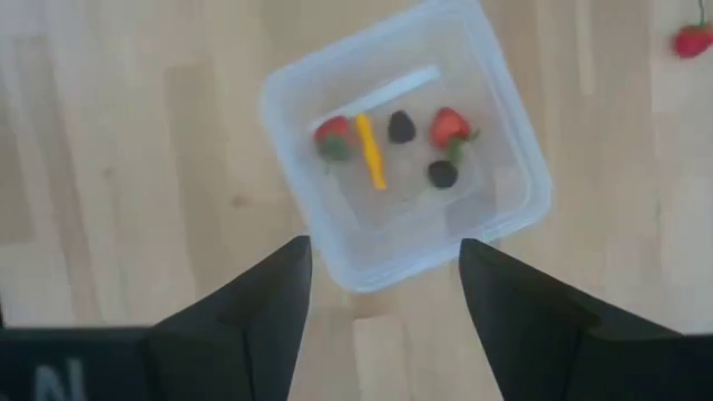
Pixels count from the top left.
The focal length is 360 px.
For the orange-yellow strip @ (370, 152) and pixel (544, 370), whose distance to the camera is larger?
The orange-yellow strip @ (370, 152).

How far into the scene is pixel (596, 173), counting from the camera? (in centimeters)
32.4 cm.

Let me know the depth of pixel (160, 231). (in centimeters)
33.7 cm.

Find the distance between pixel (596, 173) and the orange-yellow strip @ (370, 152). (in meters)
0.204 m.

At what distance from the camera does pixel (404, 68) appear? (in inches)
12.5 in.

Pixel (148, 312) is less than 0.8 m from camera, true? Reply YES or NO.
YES.

